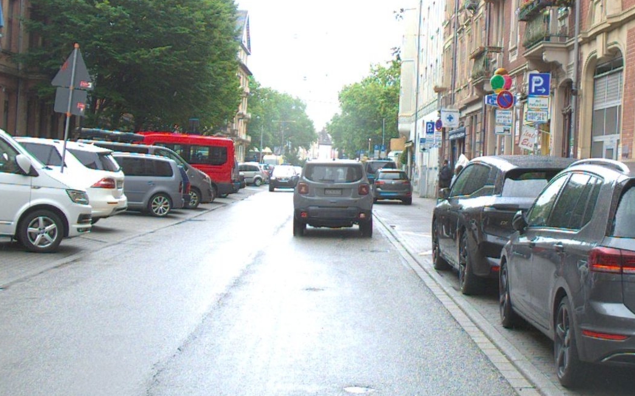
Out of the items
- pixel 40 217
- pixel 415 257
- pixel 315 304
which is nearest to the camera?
pixel 315 304

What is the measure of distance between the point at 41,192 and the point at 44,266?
2040mm

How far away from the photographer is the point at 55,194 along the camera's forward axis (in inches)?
631

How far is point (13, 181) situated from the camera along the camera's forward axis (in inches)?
620

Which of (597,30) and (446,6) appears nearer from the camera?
(597,30)

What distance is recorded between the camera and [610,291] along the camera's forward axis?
6.49 meters

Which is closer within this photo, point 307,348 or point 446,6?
point 307,348

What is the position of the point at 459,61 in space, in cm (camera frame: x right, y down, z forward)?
(663, -607, 4542)

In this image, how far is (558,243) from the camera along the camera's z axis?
7.42m

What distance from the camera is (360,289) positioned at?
40.6ft

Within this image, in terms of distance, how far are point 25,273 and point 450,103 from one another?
35.3m

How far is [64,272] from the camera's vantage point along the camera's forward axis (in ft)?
45.0

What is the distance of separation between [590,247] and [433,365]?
1761 millimetres

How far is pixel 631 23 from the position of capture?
18.9 meters

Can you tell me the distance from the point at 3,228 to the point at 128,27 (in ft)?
82.2

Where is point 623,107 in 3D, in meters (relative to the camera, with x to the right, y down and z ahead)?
(6.06, -1.71, 19.22)

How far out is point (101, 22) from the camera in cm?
3942

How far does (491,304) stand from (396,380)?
408 cm

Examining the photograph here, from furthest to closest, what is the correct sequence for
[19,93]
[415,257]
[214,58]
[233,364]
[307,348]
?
1. [214,58]
2. [19,93]
3. [415,257]
4. [307,348]
5. [233,364]

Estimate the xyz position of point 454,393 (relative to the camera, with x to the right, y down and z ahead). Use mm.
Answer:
(918, 1248, 6587)

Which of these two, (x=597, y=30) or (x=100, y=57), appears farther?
(x=100, y=57)

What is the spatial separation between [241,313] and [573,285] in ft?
14.8

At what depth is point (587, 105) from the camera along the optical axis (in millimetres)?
22301
